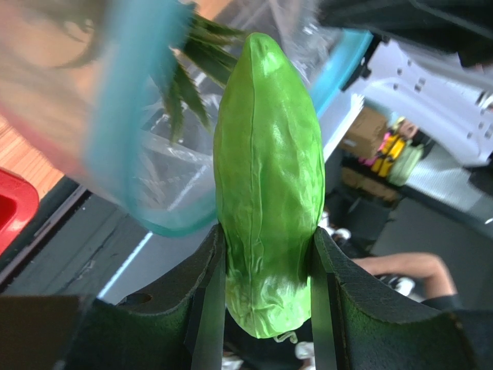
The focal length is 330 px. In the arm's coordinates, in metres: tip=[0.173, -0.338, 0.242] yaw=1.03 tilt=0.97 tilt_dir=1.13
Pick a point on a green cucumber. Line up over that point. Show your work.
Green cucumber: at (268, 154)
Going straight down, the gripper lands at: (15, 83)
Error right in the image ≈ -0.004 m
Error up in the image ≈ 0.047 m, ignoring height (the point only appears below the landing spot because of the viewpoint)
Image right, in the arm's axes = (cos(yaw), sin(yaw)) = (cos(1.03), sin(1.03)) = (0.515, 0.857)
Image up, in the arm's axes = (-sin(yaw), cos(yaw)) = (-0.857, 0.515)
Move = error right × image right + error up × image up = -0.004 × (0.515, 0.857) + 0.047 × (-0.857, 0.515) = (-0.042, 0.021) m
Goal = tip + move = (0.173, -0.338) + (-0.042, 0.021) = (0.131, -0.317) m
Length of the move = √((-0.042)² + 0.021²) = 0.047 m
Lined up before moving (within 0.02 m)? 0.047 ≥ 0.02, so no
